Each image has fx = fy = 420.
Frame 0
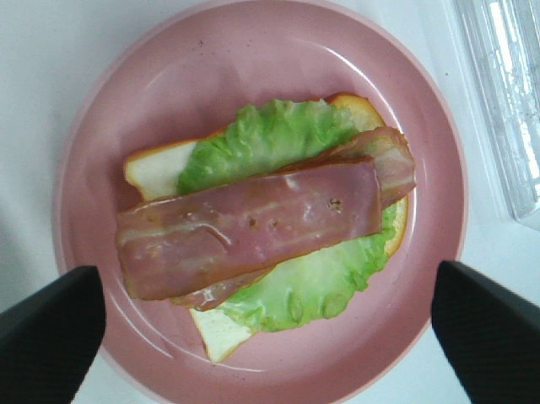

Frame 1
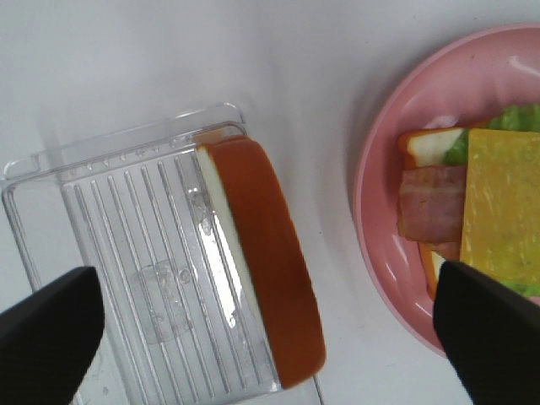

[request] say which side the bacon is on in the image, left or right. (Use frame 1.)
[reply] right
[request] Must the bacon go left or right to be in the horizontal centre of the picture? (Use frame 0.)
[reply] right
